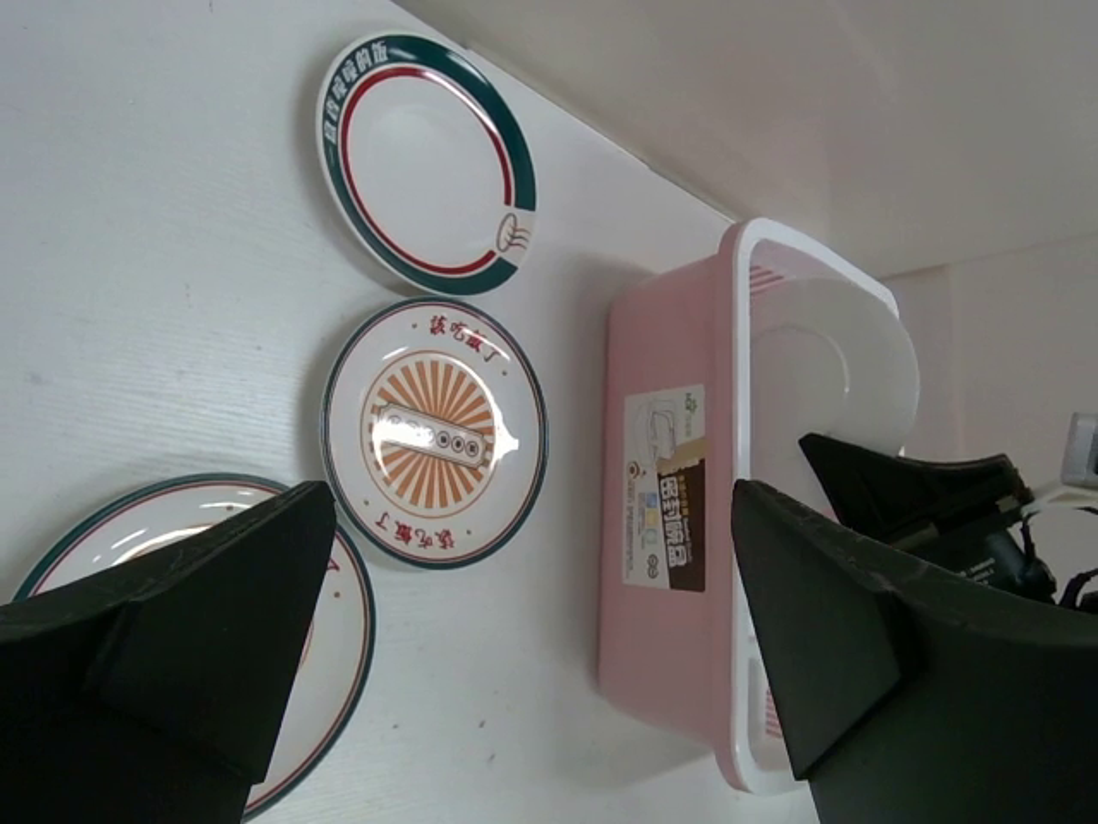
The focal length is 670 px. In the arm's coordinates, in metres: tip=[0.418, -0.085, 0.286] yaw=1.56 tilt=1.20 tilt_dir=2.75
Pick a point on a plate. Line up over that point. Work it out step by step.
Plate: pixel (424, 155)
Going straight down, the gripper lands at: (182, 513)
Error right in the image ≈ 0.131 m
Error up in the image ≈ 0.244 m
Image right, in the arm's axes = (cos(yaw), sin(yaw)) = (cos(1.56), sin(1.56)) = (0.011, 1.000)
Image up, in the arm's axes = (-sin(yaw), cos(yaw)) = (-1.000, 0.011)
Move = error right × image right + error up × image up = 0.131 × (0.011, 1.000) + 0.244 × (-1.000, 0.011) = (-0.243, 0.134) m
Goal = tip + move = (0.418, -0.085) + (-0.243, 0.134) = (0.175, 0.049) m
Length of the move = √((-0.243)² + 0.134²) = 0.277 m
Lined up before the move (within 0.02 m)? 0.277 ≥ 0.02, so no
